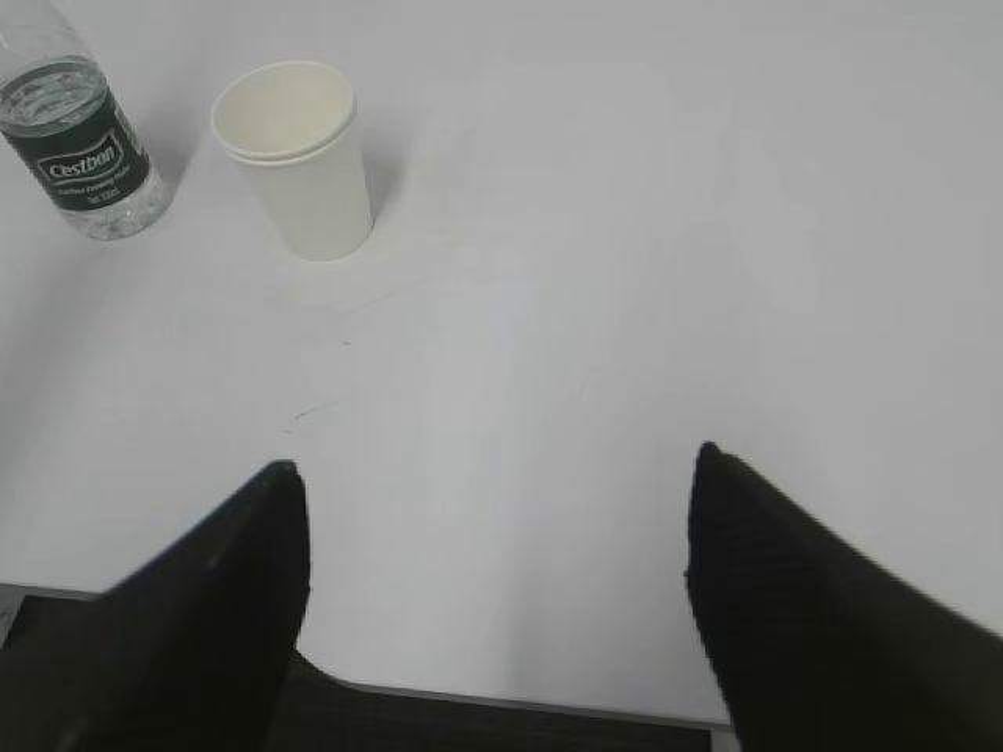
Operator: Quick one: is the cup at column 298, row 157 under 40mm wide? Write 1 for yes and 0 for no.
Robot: 0
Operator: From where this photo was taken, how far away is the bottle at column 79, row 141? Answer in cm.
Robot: The camera is 40.5cm from the bottle at column 79, row 141.
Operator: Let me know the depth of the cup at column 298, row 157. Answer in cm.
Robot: I'd say 36.5cm.
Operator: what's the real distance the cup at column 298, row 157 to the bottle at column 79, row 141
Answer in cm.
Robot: Approximately 13.2cm.
